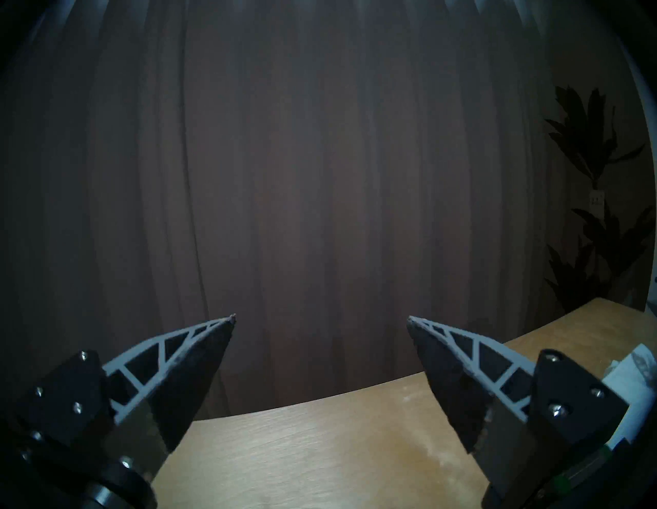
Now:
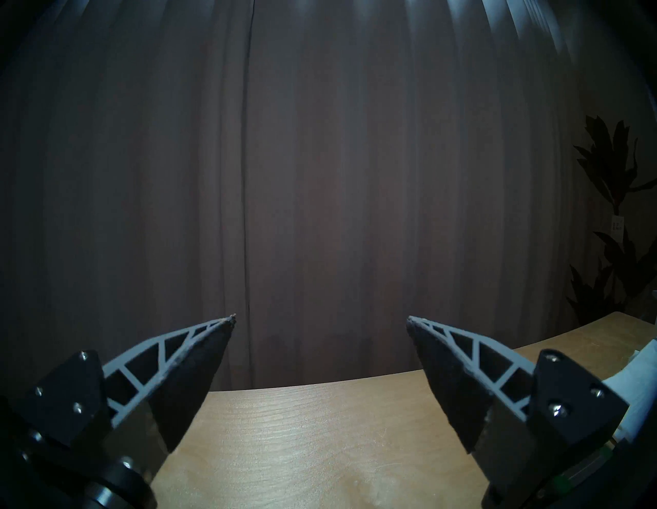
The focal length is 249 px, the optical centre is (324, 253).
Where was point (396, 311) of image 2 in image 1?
[364, 308]
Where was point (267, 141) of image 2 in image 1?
[212, 144]
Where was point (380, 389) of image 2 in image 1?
[308, 410]
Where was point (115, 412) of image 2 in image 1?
on the gripper
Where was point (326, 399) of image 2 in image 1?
[249, 423]
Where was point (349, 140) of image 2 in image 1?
[299, 136]
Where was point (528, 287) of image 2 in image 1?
[503, 273]
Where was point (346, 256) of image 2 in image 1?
[306, 257]
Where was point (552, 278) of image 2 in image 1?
[529, 262]
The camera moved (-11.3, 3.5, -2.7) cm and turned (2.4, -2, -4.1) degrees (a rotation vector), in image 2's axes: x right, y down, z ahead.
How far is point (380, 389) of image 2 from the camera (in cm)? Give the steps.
Same point in image 1: (308, 410)
Lens distortion: too large to triangulate
Estimated depth ≈ 36.3 cm
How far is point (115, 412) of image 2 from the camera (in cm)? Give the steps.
Same point in image 1: it moves with the camera, so can't triangulate
Estimated depth ≈ 5.0 cm
